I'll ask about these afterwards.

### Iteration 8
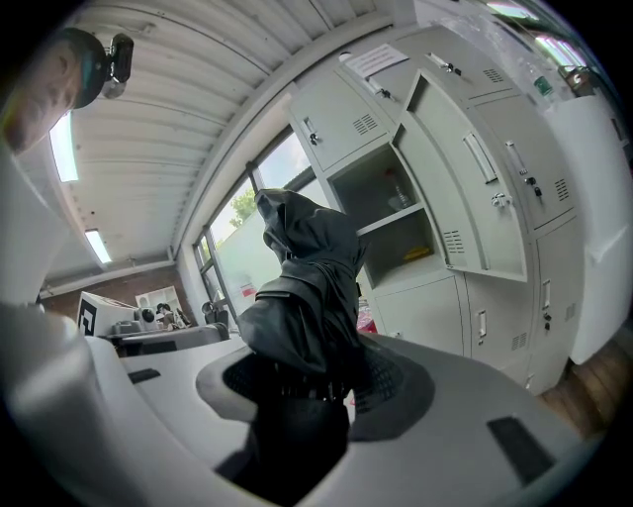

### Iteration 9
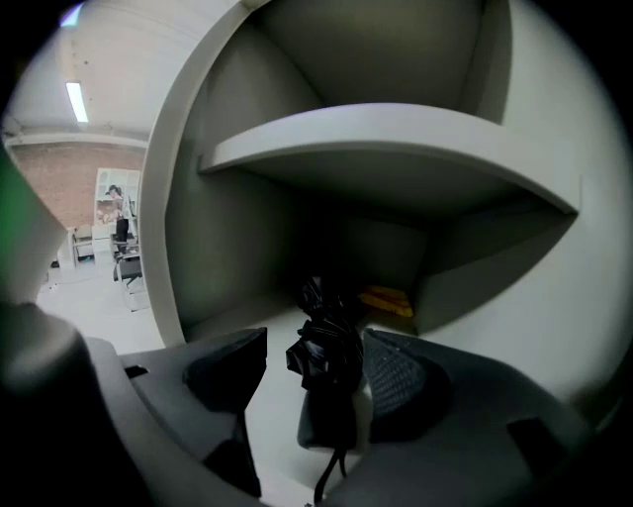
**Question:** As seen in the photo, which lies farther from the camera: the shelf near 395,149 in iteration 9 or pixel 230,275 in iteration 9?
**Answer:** Pixel 230,275 in iteration 9 lies farther out.

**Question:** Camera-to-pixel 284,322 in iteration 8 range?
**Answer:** Estimated at 2.7 in.

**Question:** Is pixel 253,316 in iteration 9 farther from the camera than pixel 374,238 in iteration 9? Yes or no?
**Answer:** no

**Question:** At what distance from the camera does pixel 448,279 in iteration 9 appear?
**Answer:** Close to 6.8 in.

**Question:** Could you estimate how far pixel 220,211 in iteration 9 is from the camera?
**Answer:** About 6.4 in from the camera.

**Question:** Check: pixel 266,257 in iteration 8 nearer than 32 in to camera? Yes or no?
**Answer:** no

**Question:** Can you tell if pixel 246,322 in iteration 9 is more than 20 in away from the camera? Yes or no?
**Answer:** no

